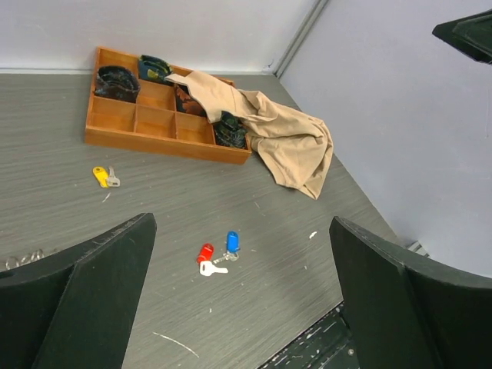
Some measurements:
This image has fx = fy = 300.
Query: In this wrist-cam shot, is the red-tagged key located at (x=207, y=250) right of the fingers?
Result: No
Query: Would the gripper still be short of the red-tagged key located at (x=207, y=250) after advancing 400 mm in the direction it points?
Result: No
